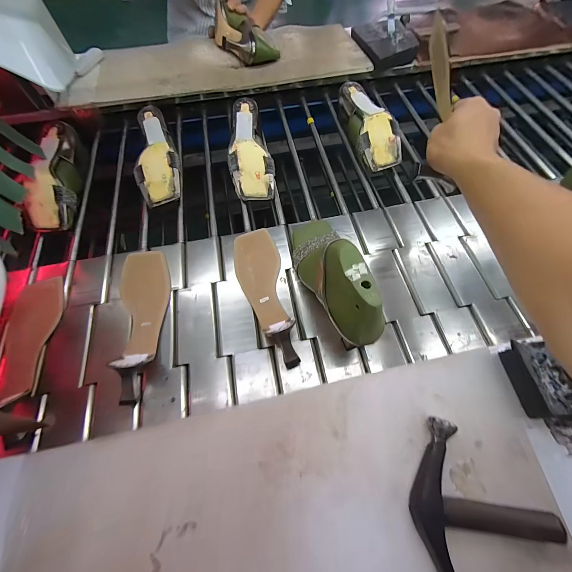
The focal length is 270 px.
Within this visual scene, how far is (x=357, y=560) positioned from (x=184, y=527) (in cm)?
17.1

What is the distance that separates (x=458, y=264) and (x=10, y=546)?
0.662 meters

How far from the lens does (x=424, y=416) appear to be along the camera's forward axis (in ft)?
1.002

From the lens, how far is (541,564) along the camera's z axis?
0.252m

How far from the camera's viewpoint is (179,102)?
2.204 ft

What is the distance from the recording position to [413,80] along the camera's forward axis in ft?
2.302

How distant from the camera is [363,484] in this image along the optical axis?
0.919 feet

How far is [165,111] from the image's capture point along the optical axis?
64.5 cm

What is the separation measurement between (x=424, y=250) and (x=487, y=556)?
0.391m

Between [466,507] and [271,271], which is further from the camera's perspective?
[271,271]

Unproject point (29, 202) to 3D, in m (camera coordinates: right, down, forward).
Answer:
(-0.457, -0.148, 0.475)

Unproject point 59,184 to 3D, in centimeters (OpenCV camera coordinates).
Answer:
(-41.4, -18.6, 48.8)

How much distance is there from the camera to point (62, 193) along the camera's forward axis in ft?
1.593

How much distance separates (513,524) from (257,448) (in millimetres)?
253

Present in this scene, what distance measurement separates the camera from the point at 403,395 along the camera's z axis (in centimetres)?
31.8

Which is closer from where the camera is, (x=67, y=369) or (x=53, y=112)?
(x=67, y=369)

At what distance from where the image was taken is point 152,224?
0.719 metres

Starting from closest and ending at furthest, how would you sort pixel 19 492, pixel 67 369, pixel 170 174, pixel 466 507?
pixel 466 507 → pixel 19 492 → pixel 67 369 → pixel 170 174

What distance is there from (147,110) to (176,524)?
2.306ft

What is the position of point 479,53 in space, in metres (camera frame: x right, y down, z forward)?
(0.525, -0.630, 0.723)

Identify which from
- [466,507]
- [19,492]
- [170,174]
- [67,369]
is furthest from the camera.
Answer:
[170,174]

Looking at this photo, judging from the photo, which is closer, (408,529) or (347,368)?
(408,529)

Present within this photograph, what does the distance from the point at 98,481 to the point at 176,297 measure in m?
0.247
